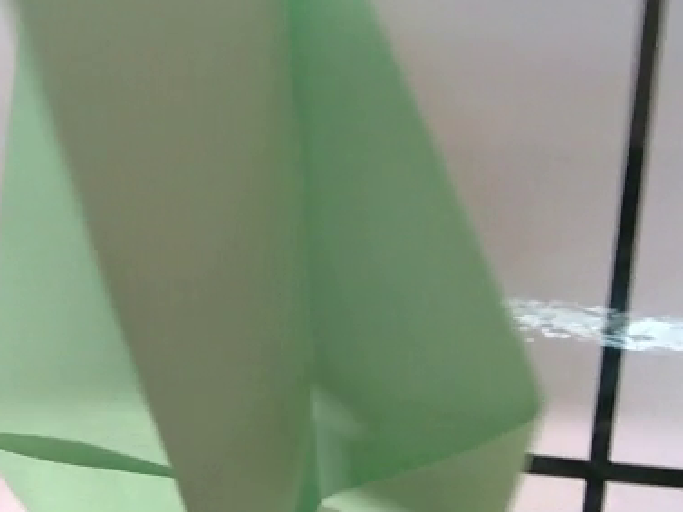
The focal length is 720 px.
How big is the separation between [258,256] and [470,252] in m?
0.04

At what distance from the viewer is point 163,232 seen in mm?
130

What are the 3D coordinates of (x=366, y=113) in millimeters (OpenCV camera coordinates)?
(4, -26, 137)

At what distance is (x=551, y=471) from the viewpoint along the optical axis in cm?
13.8

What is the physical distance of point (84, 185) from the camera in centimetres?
13.1

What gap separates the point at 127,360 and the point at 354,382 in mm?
45

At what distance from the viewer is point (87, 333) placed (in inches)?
5.40

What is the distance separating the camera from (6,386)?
139 mm

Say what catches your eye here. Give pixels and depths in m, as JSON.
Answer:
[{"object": "paper", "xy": [191, 272], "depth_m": 0.131}]

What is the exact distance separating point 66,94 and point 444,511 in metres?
0.11

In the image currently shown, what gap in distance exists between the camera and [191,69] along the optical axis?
13.2cm

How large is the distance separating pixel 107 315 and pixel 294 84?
0.06 m

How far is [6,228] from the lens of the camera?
0.456ft

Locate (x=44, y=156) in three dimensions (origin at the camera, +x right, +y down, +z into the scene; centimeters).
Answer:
(-5.9, -2.0, 13.8)

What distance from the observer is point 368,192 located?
0.14 m
